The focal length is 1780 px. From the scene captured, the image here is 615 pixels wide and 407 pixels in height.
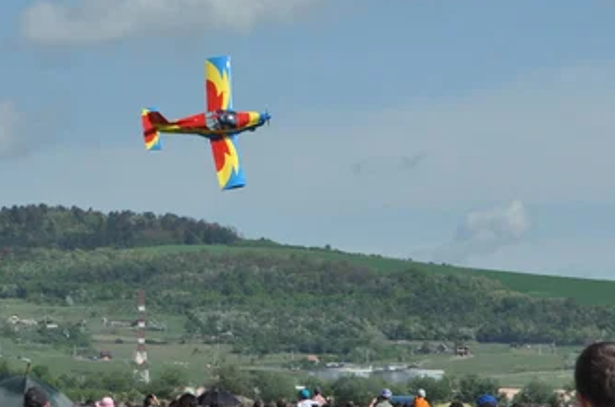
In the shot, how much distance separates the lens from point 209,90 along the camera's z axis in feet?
142

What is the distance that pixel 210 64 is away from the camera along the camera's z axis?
42700mm

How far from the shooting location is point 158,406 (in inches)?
943

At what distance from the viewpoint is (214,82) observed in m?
43.4

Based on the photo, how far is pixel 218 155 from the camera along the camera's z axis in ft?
133
